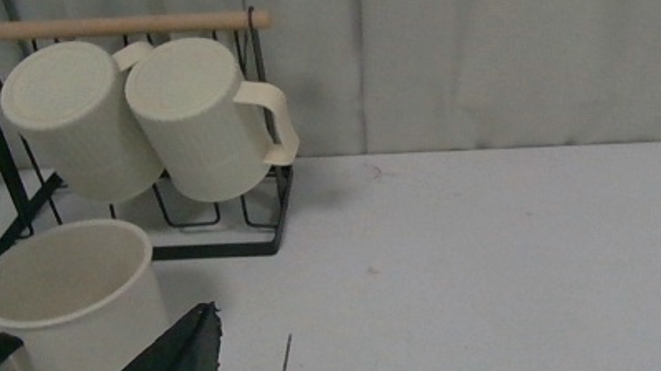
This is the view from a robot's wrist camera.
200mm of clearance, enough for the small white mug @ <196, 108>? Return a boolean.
true
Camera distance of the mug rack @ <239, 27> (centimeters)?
The depth is 48.7cm.
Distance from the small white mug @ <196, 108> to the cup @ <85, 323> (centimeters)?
Roughly 14.6cm.
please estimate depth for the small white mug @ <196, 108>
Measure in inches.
Roughly 16.7in.
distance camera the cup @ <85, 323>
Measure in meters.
Close to 0.352m.
